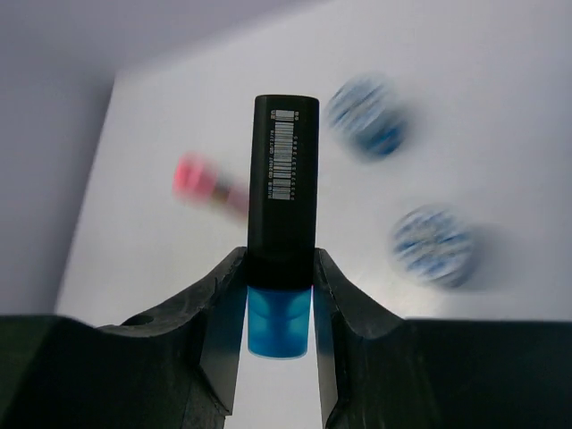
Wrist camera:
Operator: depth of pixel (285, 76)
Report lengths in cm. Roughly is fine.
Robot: 53 centimetres
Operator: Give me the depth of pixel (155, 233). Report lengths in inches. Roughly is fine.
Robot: 23 inches
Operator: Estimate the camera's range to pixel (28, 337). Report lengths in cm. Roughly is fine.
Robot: 3 centimetres
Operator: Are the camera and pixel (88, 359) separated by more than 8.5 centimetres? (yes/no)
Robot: no
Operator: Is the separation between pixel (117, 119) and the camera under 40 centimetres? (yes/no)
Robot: no
